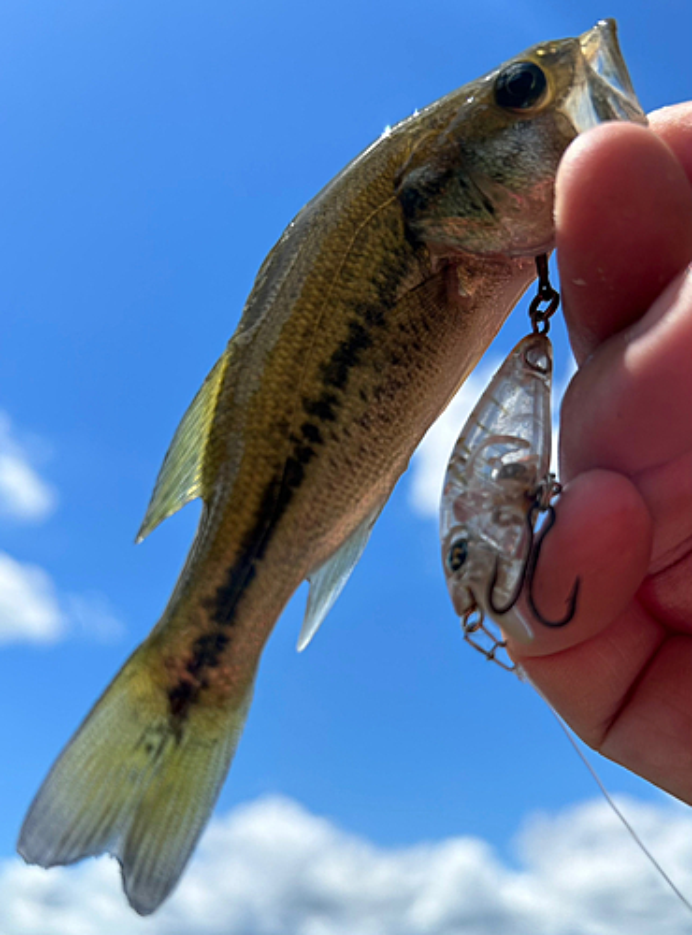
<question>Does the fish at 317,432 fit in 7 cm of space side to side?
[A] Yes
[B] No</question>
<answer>[A] Yes</answer>
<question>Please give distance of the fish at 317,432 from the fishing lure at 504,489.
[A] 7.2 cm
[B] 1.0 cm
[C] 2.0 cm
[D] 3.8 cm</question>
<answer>[D] 3.8 cm</answer>
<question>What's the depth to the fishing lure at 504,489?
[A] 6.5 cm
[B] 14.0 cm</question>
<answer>[B] 14.0 cm</answer>
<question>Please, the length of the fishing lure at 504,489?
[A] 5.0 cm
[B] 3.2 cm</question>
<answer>[A] 5.0 cm</answer>
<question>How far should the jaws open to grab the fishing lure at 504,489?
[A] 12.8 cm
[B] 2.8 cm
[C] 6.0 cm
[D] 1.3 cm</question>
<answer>[D] 1.3 cm</answer>
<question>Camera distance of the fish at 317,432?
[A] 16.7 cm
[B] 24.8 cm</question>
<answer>[A] 16.7 cm</answer>
